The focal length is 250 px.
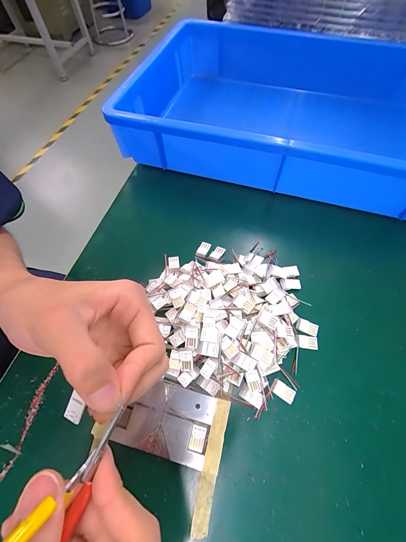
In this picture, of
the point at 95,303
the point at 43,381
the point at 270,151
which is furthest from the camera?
the point at 270,151

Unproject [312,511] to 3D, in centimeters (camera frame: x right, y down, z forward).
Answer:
(7.9, 17.2, 17.9)

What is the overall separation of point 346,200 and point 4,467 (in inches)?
16.24

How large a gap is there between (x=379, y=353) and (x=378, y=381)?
2.5 centimetres

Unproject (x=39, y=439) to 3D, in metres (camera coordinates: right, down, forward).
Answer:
(-0.133, 0.138, 0.204)

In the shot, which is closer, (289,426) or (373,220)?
(289,426)

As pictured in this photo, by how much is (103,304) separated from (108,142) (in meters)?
2.071

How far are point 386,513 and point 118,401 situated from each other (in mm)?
208

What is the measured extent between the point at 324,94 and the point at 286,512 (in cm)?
55.6

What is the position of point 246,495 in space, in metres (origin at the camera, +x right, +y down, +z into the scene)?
(0.032, 0.165, 0.184)

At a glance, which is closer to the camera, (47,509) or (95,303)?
(47,509)

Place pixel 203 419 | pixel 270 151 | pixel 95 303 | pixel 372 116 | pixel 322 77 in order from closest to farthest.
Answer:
1. pixel 95 303
2. pixel 203 419
3. pixel 270 151
4. pixel 372 116
5. pixel 322 77

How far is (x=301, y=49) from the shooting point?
410 millimetres

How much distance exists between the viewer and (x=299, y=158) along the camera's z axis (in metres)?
0.258

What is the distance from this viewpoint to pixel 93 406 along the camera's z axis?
0.425ft

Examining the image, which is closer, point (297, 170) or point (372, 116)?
point (297, 170)

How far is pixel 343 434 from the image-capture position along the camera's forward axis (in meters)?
0.201

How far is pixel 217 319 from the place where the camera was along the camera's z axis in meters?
0.228

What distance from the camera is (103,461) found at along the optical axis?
125mm

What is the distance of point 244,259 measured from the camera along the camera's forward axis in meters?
0.274

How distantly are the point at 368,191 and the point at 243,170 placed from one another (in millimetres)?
139

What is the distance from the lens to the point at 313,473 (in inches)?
7.47

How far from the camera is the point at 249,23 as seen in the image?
40.1 cm
